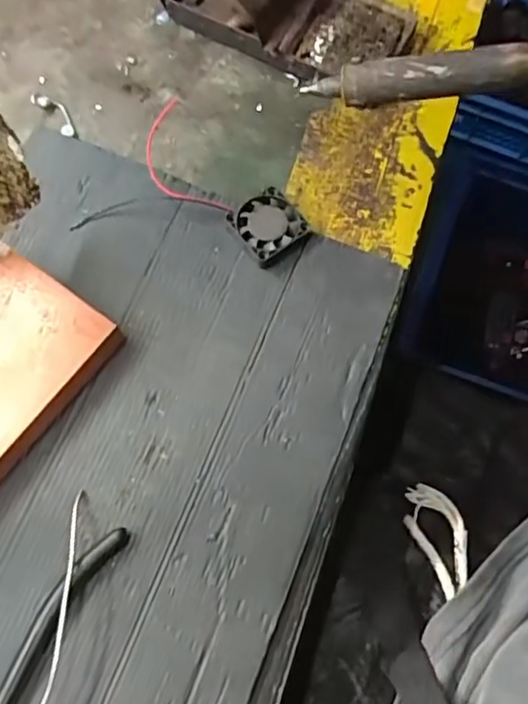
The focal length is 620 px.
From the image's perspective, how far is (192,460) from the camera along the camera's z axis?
34.5cm

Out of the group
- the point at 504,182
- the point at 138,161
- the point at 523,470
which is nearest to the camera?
the point at 138,161

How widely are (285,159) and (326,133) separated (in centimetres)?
3.4

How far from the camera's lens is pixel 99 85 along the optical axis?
1.395 feet

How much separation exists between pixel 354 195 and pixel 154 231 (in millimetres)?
130

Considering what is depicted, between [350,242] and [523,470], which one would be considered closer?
[350,242]

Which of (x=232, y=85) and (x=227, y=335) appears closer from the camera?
(x=227, y=335)

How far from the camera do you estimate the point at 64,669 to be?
31.8 centimetres

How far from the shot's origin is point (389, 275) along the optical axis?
377 millimetres

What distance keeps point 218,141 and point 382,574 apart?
0.309 metres

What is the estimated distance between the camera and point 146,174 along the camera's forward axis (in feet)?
1.290

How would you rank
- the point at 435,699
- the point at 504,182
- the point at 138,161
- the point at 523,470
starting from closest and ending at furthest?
1. the point at 435,699
2. the point at 138,161
3. the point at 523,470
4. the point at 504,182

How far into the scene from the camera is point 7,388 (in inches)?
13.39

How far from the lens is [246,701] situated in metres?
0.305

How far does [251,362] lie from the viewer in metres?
0.364

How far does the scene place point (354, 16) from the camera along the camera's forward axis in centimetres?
41.6

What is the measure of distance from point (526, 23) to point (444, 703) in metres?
1.135

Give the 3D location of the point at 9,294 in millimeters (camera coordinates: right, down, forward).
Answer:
(-144, -32, 354)

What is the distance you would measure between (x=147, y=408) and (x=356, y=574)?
178 millimetres

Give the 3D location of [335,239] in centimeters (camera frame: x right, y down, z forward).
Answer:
(4.5, -7.1, 38.8)

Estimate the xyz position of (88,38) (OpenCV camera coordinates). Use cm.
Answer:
(-12.2, -21.8, 43.7)

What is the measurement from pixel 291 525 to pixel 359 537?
121 mm

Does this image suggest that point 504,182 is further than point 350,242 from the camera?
Yes
